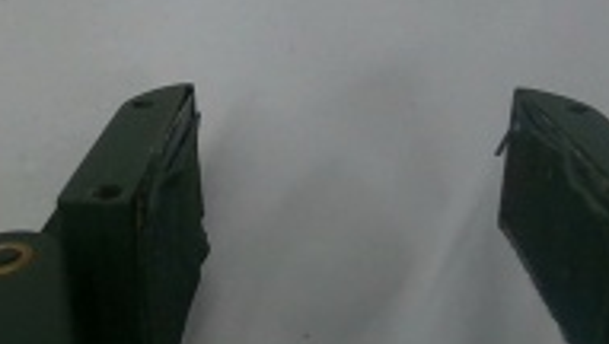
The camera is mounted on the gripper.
How much distance separates the camera from the surface at (138, 262), in millimetres? Answer in a sentence.
Answer: I'd estimate 74 millimetres.
Taking 290 millimetres as the threshold, is the surface at (479, 262) beyond it from the camera? (yes/no)
Answer: No
Compute the depth of the surface at (208, 17) in camera coordinates. Use millimetres. Tell me briefly.
Answer: Close to 125 millimetres.
What distance is the surface at (336, 1) from the camera at, in millimetres? Answer in a sentence.
Answer: Its depth is about 130 millimetres.
How far off is the surface at (138, 262) from the surface at (135, 81), in millimetres? Tell me briefly.
Answer: 55 millimetres or so.
I'd like to know the distance between the surface at (208, 17) and the surface at (336, 1). Use millimetres. Tell me briefly.
Answer: Estimated: 24 millimetres.
Distance of the surface at (135, 81) from the lens, in millimetres? Tell me briefly.
Answer: Estimated at 121 millimetres.
Depth estimate for the surface at (23, 195), please. Use millimetres. Answer in a sentence.
Answer: I'd estimate 114 millimetres.
